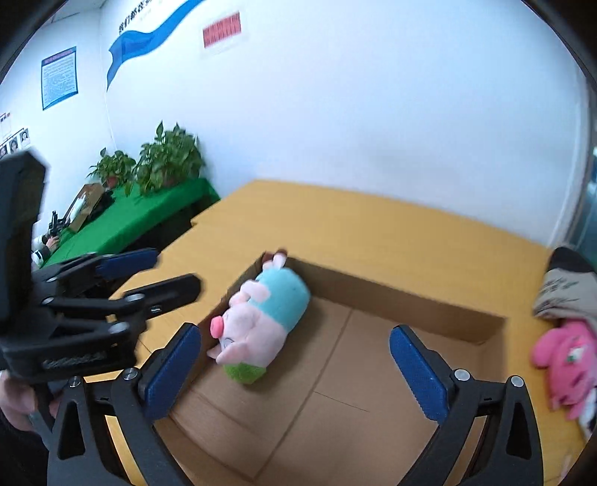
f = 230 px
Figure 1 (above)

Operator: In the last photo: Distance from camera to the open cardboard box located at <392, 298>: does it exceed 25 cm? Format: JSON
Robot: {"estimate": true}
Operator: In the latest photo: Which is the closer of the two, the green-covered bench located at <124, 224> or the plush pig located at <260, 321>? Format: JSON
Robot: {"estimate": "plush pig"}
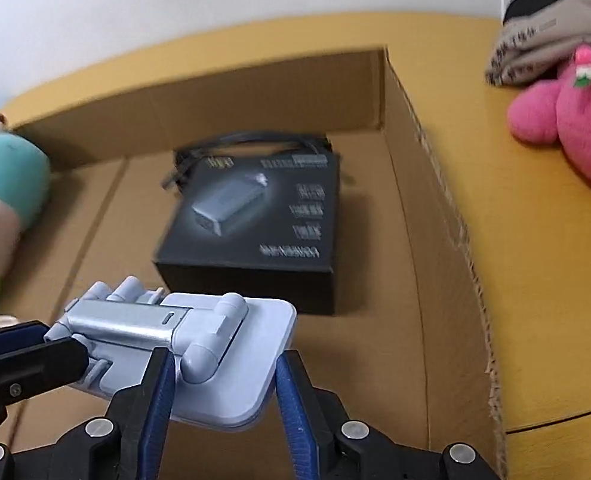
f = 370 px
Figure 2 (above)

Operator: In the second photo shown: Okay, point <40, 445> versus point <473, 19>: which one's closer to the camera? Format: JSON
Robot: {"estimate": "point <40, 445>"}
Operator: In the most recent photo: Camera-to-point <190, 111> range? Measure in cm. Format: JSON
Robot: {"estimate_cm": 32.4}
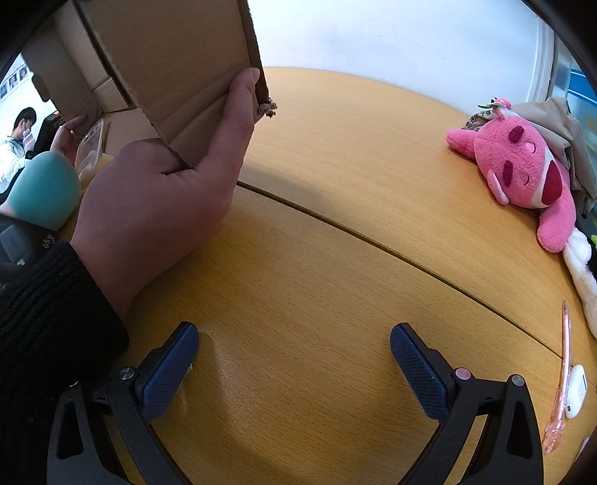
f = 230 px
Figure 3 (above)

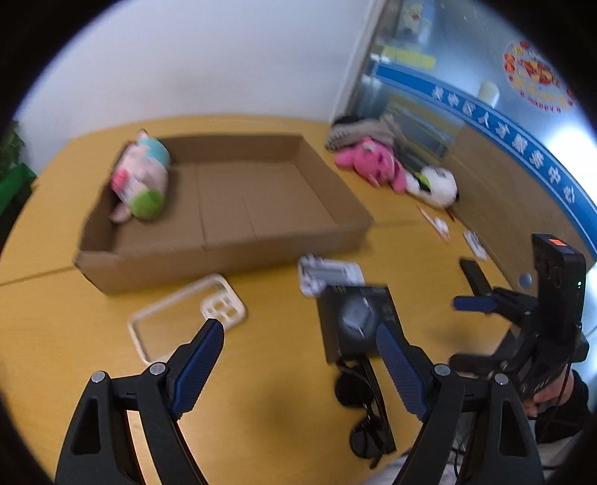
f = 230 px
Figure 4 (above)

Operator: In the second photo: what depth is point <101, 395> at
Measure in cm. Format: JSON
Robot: {"estimate_cm": 12.7}
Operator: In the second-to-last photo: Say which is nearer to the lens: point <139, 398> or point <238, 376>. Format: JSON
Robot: {"estimate": "point <139, 398>"}
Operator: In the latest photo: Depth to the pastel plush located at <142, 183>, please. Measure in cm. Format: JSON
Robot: {"estimate_cm": 27.8}
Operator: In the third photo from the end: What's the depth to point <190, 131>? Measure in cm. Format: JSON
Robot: {"estimate_cm": 34.1}
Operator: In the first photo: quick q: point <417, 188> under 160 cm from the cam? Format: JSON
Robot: {"estimate": true}
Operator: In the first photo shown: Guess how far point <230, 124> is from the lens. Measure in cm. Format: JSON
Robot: {"estimate_cm": 87.9}
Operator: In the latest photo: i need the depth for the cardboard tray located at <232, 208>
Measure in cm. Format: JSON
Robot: {"estimate_cm": 40.9}
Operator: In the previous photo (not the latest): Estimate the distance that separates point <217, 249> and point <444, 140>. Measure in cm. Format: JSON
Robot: {"estimate_cm": 37.8}
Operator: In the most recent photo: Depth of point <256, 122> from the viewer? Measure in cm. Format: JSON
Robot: {"estimate_cm": 81.3}
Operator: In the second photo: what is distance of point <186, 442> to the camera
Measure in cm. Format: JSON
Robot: {"estimate_cm": 17.0}
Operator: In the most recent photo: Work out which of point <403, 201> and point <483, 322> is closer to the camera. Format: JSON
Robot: {"estimate": "point <483, 322>"}
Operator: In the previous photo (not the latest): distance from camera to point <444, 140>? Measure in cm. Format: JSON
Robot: {"estimate_cm": 28.4}
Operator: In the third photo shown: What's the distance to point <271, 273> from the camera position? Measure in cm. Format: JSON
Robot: {"estimate_cm": 13.6}
